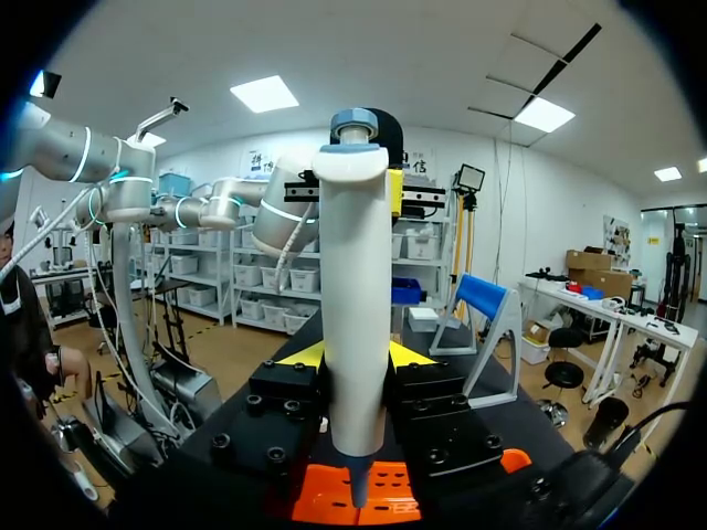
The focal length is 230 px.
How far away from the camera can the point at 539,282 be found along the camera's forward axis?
1.896 meters

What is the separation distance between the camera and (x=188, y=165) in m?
3.033

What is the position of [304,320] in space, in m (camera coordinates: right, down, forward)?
(-0.527, 0.610, 2.178)

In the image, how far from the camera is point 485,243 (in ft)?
8.451

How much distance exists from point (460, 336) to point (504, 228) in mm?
2371

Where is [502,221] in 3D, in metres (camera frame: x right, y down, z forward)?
(1.824, -0.468, 2.530)

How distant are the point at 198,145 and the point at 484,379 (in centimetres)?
449.6

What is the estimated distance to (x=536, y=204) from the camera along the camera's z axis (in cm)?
245.5

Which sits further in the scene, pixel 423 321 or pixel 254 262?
pixel 254 262

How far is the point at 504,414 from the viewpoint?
0.341m

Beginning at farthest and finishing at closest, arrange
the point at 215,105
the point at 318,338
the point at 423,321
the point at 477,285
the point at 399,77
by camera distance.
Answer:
1. the point at 215,105
2. the point at 399,77
3. the point at 423,321
4. the point at 318,338
5. the point at 477,285

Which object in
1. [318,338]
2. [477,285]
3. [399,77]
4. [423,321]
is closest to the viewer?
[477,285]

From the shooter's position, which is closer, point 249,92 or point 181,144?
point 249,92

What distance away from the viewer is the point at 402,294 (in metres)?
2.133

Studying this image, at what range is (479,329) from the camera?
260.8 cm

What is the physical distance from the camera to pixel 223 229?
72.6 cm

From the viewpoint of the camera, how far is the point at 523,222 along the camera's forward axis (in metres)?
2.499

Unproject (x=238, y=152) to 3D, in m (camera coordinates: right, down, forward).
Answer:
(-1.800, -1.577, 2.897)

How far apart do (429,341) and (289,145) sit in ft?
9.786

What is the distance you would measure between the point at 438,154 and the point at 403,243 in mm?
1349

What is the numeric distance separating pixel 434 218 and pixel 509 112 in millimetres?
1579

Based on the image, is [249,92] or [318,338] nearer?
[318,338]

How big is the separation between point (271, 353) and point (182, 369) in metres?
1.101
